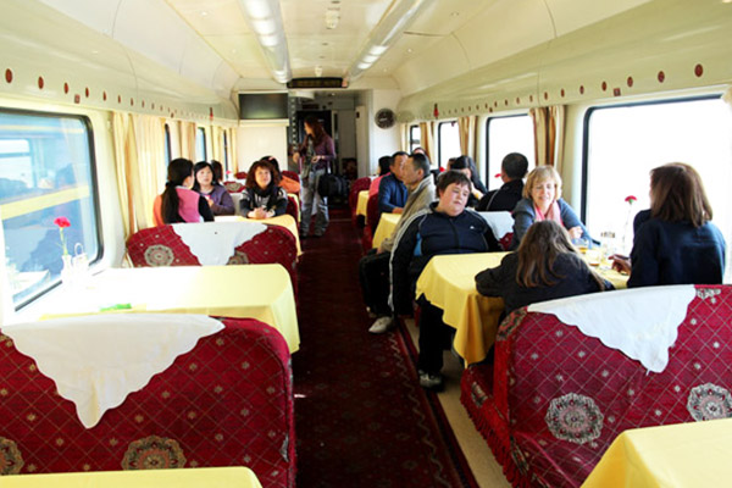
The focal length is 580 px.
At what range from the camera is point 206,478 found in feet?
4.86

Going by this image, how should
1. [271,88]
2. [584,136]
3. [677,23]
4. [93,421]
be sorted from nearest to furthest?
[93,421] < [677,23] < [584,136] < [271,88]

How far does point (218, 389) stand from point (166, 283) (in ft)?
5.15

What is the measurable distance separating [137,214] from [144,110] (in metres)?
0.90

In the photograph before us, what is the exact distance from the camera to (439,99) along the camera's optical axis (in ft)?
30.4

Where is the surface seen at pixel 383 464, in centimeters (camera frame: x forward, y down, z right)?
(304, 115, 9)

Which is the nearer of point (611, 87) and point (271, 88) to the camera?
point (611, 87)

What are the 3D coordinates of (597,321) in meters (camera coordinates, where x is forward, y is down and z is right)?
(2.25, 0.30, 0.89)

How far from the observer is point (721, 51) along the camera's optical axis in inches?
121

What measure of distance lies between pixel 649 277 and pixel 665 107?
2097mm

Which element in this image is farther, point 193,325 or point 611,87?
point 611,87

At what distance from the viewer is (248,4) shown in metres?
4.79

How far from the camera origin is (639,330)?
7.48ft

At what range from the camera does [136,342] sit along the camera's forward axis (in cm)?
202

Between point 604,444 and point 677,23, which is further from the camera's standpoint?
point 677,23

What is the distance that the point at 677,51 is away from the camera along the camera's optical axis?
3455mm

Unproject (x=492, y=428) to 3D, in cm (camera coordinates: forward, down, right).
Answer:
(257, 82, 56)

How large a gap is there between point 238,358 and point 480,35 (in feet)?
19.8

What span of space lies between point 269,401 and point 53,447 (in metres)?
0.75

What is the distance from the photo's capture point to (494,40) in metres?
6.63

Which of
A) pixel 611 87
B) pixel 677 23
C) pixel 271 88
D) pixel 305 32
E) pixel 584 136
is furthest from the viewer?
pixel 271 88

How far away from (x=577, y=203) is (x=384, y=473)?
3.43 meters

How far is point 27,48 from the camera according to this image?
293cm
